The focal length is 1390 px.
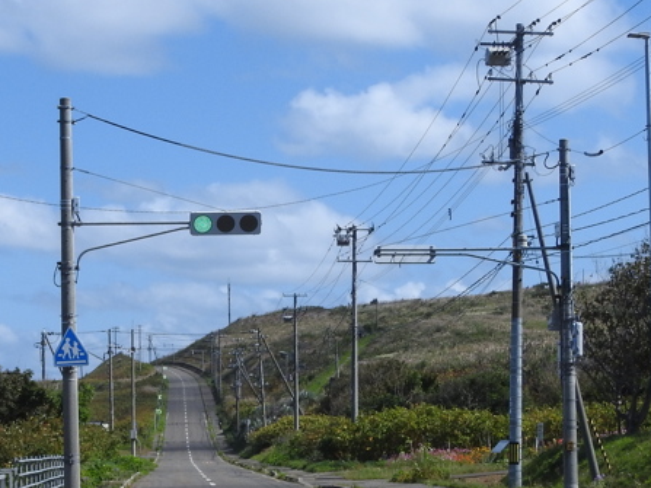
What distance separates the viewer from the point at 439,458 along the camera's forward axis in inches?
2126

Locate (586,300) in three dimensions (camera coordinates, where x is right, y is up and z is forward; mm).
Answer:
(8249, -1818, 44344)

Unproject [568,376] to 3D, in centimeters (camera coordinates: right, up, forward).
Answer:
(528, -289, 3033)

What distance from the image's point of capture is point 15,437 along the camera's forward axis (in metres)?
43.5

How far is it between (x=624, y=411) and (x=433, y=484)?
464 inches

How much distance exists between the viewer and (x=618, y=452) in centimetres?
3996

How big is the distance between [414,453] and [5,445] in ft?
80.2

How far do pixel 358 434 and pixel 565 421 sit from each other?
1325 inches

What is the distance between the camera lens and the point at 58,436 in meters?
47.7

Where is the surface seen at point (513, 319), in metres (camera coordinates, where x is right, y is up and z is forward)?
(4.69, -1.91, 34.93)

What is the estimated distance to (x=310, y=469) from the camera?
6246cm

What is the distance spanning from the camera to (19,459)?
31.8 m

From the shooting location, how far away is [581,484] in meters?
35.6

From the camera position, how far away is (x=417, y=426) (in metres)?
61.8

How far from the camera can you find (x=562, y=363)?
101ft

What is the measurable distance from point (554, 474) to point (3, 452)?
52.6ft

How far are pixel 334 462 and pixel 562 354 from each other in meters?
34.8

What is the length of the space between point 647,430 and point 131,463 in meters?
34.4
